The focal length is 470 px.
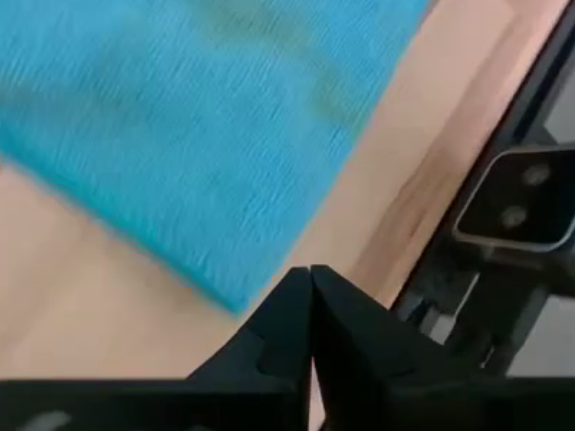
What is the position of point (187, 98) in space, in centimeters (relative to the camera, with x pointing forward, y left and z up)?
(14.3, 3.1, 3.6)

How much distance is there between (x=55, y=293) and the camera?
12.6 centimetres

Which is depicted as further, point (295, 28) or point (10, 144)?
point (295, 28)

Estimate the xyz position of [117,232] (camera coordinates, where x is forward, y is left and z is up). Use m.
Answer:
(0.133, 0.050, -0.005)

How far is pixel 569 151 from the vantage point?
16.1 centimetres

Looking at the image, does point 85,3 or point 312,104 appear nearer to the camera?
point 85,3

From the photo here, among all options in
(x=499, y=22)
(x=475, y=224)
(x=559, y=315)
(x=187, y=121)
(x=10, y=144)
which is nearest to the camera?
(x=10, y=144)

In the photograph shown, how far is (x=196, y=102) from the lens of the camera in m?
0.144

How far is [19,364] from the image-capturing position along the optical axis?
0.122m

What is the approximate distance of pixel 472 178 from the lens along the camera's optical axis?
0.626 feet

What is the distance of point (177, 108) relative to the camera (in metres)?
0.141

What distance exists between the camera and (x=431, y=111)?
0.185 m

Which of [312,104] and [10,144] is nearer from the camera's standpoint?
[10,144]

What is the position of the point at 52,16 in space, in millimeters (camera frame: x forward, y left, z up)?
(126, 66, 56)

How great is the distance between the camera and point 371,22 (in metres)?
0.173

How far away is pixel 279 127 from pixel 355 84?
35 millimetres

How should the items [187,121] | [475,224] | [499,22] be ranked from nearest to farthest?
[187,121] → [475,224] → [499,22]

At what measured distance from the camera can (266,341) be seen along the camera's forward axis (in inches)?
2.70

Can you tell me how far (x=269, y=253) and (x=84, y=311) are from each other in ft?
0.193

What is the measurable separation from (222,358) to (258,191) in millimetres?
93

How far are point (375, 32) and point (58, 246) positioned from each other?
5.20 inches

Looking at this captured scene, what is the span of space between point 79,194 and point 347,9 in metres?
0.113
